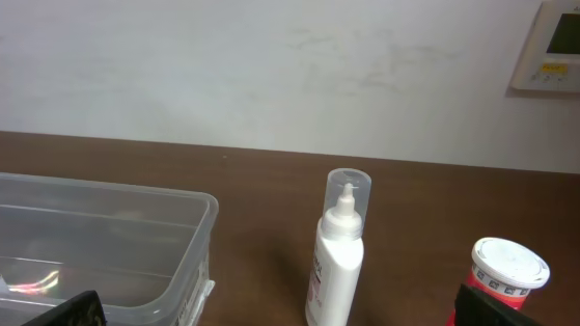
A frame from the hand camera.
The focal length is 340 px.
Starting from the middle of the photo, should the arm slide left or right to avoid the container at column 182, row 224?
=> Right.
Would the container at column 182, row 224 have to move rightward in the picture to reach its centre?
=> Yes.
